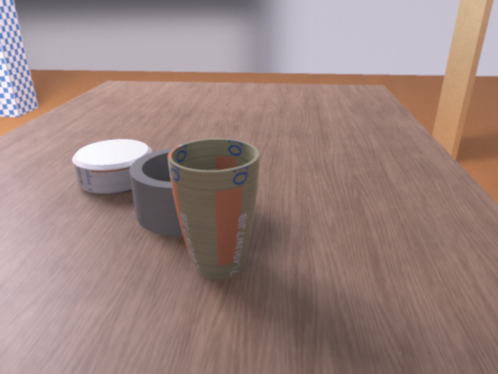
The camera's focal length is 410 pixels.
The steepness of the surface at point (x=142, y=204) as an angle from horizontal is 90 deg.
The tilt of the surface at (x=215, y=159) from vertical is 3 deg.
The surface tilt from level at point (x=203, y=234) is 82 deg.
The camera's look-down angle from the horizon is 26 deg.
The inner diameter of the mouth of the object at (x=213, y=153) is 5.9 cm.
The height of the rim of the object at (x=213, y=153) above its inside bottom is 8.6 cm.
